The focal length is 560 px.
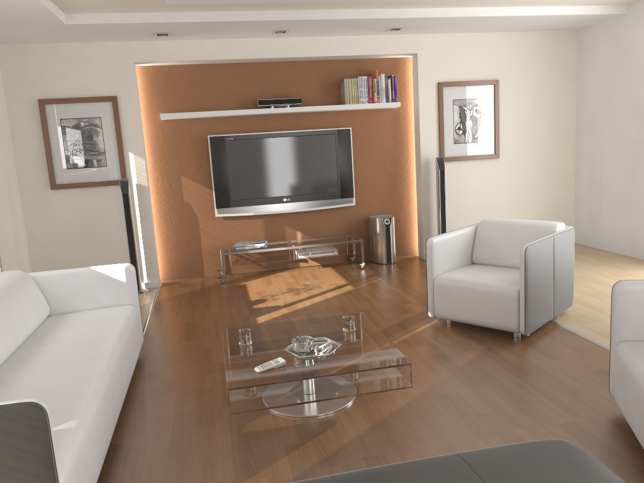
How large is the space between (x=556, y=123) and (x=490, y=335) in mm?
3758

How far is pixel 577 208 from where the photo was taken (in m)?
6.79

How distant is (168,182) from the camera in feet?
19.9

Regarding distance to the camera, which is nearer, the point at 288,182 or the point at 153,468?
the point at 153,468

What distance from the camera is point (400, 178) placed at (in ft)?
21.6

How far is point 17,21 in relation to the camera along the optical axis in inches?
177

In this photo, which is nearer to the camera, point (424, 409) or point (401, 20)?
point (424, 409)

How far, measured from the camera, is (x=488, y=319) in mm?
3832

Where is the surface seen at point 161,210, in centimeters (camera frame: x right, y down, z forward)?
(-176, -33, 609)

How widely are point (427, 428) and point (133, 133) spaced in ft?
14.2

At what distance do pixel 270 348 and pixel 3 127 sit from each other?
3888 millimetres

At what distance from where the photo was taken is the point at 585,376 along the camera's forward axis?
10.3 ft

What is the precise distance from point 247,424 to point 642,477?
177 centimetres

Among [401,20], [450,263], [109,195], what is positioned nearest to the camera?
[450,263]

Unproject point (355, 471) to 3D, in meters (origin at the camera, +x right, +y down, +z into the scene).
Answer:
(0.11, 0.74, 1.80)

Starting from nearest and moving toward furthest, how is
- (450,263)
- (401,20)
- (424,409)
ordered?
(424,409) < (450,263) < (401,20)

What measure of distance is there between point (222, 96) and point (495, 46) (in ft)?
10.2

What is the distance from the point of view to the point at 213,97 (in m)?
6.02

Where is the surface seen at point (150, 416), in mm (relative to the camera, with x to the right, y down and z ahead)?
(-923, 940, 3003)

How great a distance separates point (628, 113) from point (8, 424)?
615 cm

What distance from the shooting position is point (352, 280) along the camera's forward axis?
5712mm

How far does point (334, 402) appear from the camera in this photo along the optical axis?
9.87ft
